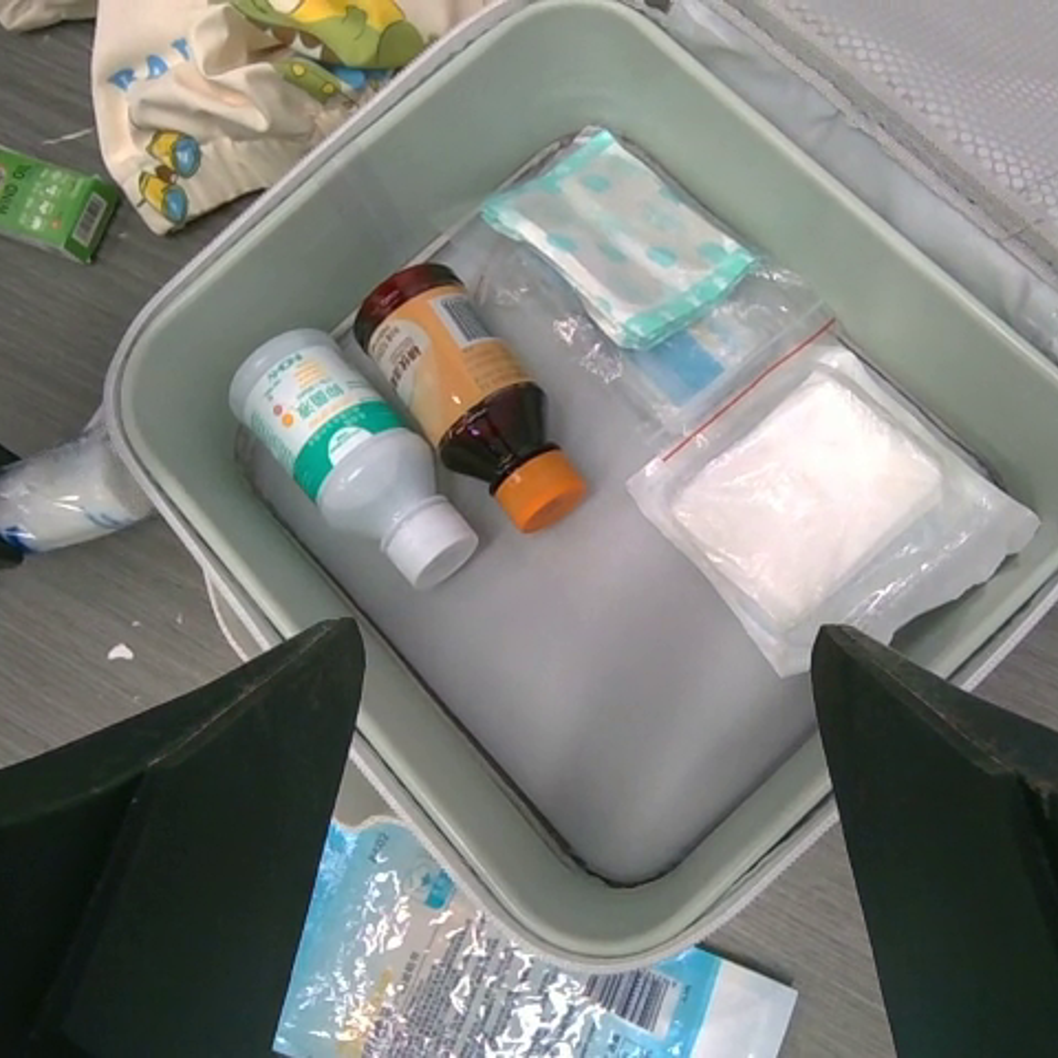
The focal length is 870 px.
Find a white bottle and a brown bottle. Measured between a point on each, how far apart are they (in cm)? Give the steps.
White bottle: pixel (344, 441), depth ~ 29.4 cm
Brown bottle: pixel (468, 393), depth ~ 29.3 cm
Difference in the image plane ~ 4.5 cm
Depth difference = 29.4 - 29.3 = 0.1 cm
Total distance = sqrt(difference in the image plane**2 + depth difference**2) = sqrt(4.5**2 + 0.1**2) = 4.5 cm
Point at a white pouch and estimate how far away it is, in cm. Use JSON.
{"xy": [829, 514], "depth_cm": 29.5}
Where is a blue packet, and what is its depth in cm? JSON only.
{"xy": [613, 232], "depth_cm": 32.2}
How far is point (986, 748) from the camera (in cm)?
9.0
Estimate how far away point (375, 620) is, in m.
0.327
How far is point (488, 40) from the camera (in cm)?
28.6
